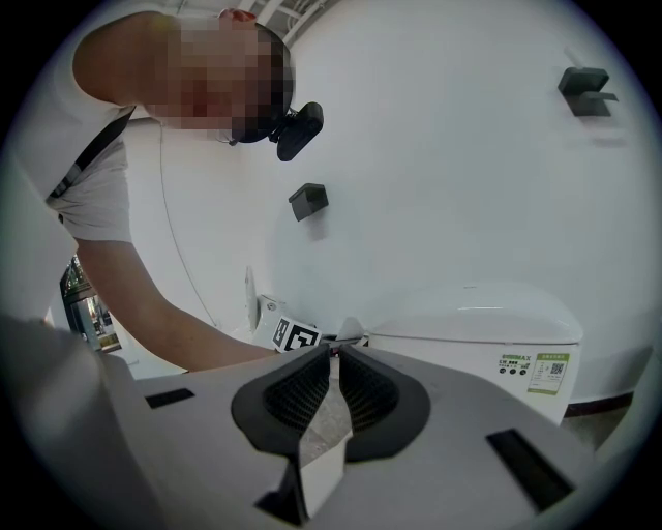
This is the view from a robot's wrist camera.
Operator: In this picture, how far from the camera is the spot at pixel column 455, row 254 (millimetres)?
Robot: 413 millimetres
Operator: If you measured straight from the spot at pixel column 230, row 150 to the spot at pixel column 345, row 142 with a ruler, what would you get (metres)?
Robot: 1.869 metres
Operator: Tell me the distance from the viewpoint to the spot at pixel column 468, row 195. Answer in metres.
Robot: 0.350 metres
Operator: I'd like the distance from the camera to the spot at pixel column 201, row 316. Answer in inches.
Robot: 48.6 inches
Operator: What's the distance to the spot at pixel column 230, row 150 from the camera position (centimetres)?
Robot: 150.1 centimetres
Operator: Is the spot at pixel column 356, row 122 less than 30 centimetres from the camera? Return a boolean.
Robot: false
